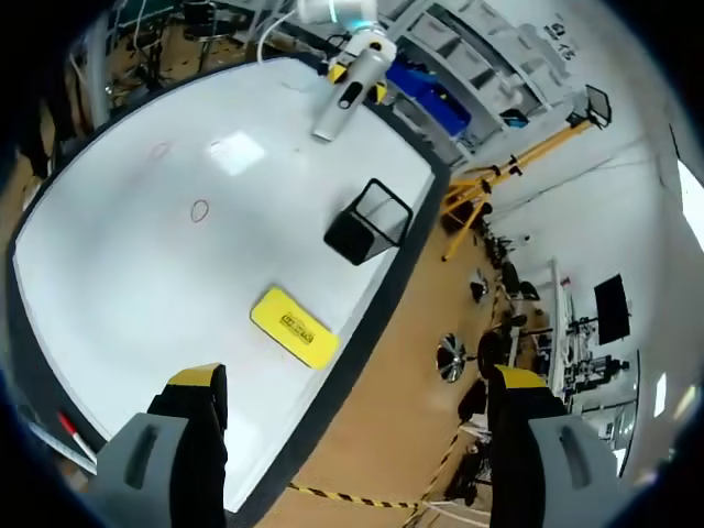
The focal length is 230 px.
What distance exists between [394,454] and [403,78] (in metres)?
2.58

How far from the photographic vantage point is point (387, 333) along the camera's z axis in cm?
132.5

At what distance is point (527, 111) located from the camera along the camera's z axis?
114.6 cm

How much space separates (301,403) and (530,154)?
6.804 feet

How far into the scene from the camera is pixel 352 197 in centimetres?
40.5

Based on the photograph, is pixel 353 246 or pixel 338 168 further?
pixel 338 168

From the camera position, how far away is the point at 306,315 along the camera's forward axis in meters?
0.27

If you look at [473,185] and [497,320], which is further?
[497,320]

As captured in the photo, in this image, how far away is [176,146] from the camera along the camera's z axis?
0.25m

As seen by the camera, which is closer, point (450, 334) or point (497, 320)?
point (450, 334)

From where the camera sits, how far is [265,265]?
289 mm

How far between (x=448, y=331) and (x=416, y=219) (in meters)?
1.37

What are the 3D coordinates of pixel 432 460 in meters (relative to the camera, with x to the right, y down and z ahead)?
(0.548, 1.400, 1.203)

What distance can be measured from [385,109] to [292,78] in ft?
0.98

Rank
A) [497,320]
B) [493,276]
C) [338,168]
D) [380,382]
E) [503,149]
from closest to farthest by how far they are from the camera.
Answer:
1. [338,168]
2. [380,382]
3. [503,149]
4. [497,320]
5. [493,276]

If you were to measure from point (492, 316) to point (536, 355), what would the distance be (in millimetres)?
1739

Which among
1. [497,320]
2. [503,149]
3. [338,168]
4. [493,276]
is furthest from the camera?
[493,276]

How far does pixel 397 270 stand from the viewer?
416mm

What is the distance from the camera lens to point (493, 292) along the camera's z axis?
2156 millimetres

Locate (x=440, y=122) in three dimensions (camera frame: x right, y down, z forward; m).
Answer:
(0.632, -1.121, 1.437)

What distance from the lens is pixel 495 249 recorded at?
2322 millimetres

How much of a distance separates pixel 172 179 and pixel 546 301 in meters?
3.97

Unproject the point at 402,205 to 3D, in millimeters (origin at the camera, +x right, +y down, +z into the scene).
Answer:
(63, -91, 319)
